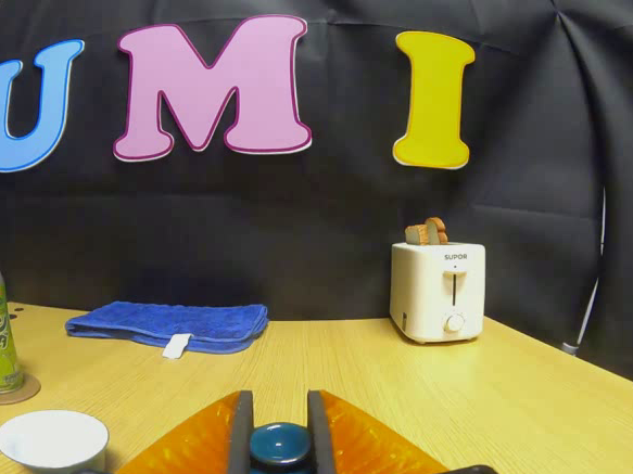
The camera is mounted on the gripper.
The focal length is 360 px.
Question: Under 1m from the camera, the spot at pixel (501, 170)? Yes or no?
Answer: Yes

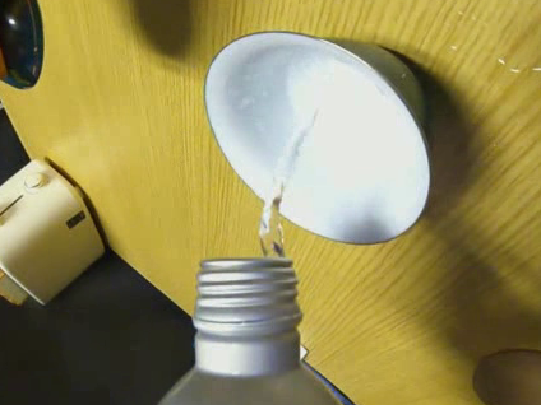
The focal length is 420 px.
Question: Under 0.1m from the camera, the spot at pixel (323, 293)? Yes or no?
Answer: No

